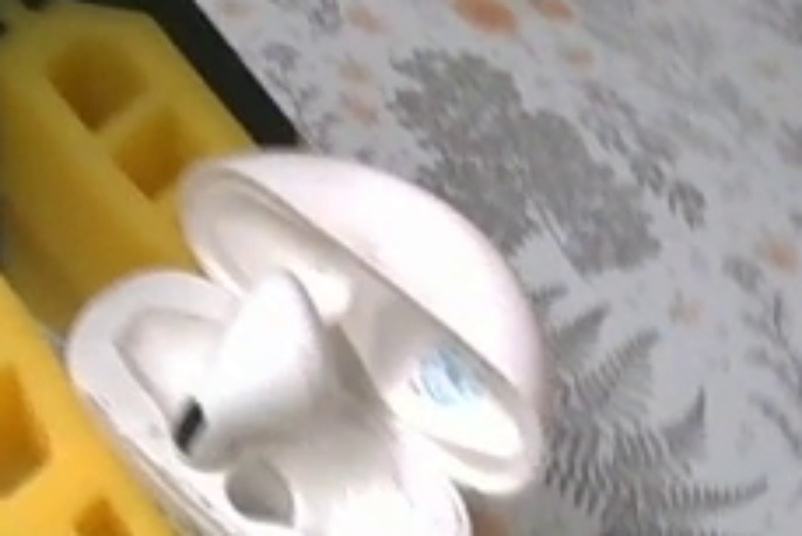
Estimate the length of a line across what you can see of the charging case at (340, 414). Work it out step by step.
Real span ≈ 4.2 cm
Edge pixels: (148, 269), (467, 510)
Apparent span = √((467 - 148)² + (510 - 269)²) = 400 px
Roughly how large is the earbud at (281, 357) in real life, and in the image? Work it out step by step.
Real span ≈ 1.8 cm
Edge pixels: (223, 460), (313, 302)
Apparent span = √((313 - 223)² + (460 - 302)²) = 182 px
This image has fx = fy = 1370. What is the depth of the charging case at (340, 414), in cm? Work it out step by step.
Depth = focal length · real span / apparent span = 1370 · 4.2 / 400 = 14.4 cm
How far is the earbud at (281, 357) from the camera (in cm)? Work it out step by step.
Depth = focal length · real span / apparent span = 1370 · 1.8 / 182 = 13.5 cm
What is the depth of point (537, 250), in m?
0.541
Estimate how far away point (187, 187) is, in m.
0.151
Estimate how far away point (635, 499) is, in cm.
44.9
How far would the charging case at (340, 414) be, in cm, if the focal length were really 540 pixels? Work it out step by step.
Depth = focal length · real span / apparent span = 540 · 4.2 / 400 = 5.7 cm
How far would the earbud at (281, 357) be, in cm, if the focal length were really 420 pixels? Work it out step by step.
Depth = focal length · real span / apparent span = 420 · 1.8 / 182 = 4.2 cm
